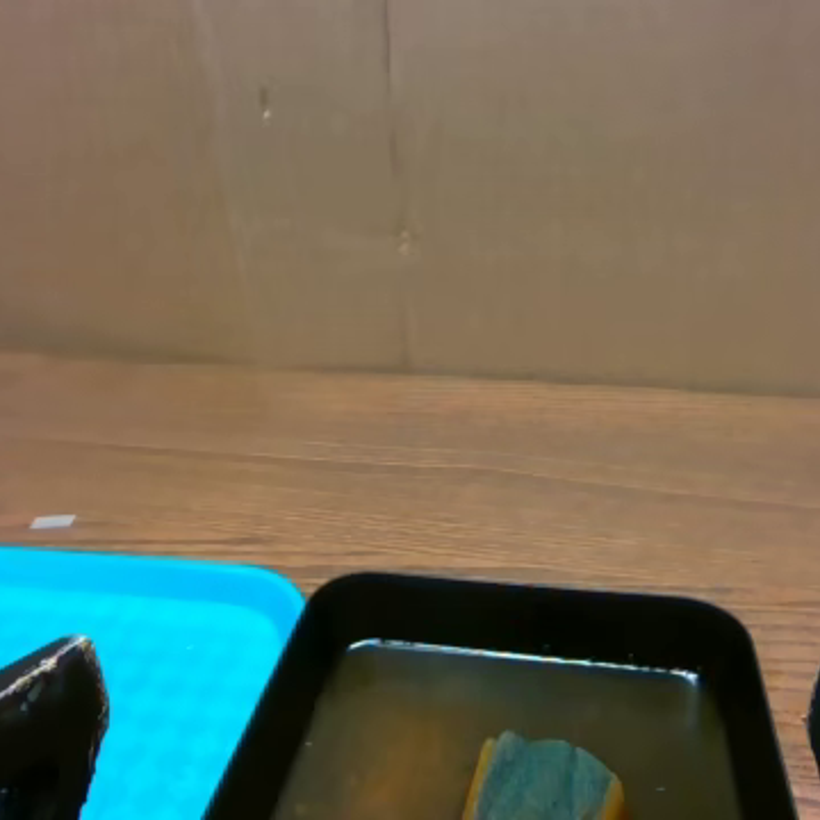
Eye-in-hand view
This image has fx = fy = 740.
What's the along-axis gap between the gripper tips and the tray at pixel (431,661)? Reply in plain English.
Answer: To be level with the tray at pixel (431,661), the gripper must still advance 0.189m.
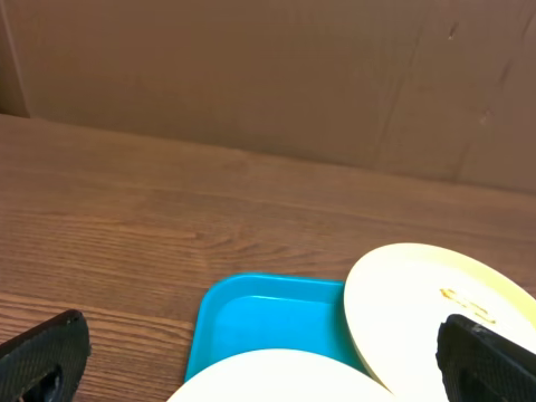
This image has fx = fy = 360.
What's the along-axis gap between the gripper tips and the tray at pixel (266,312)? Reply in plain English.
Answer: To be level with the tray at pixel (266,312), the gripper must still advance 0.170m.
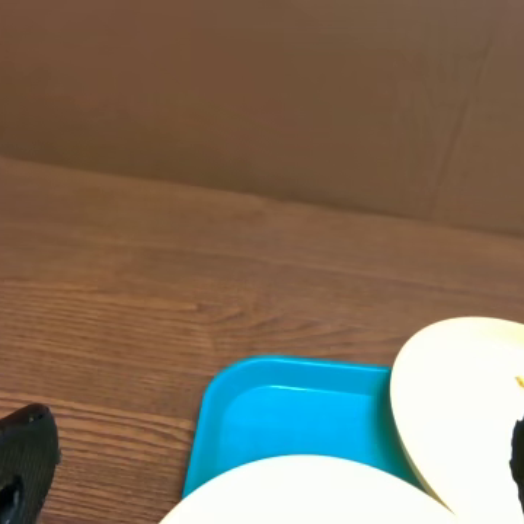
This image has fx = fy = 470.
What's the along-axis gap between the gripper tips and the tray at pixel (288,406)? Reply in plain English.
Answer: To be level with the tray at pixel (288,406), the gripper must still advance 0.170m.
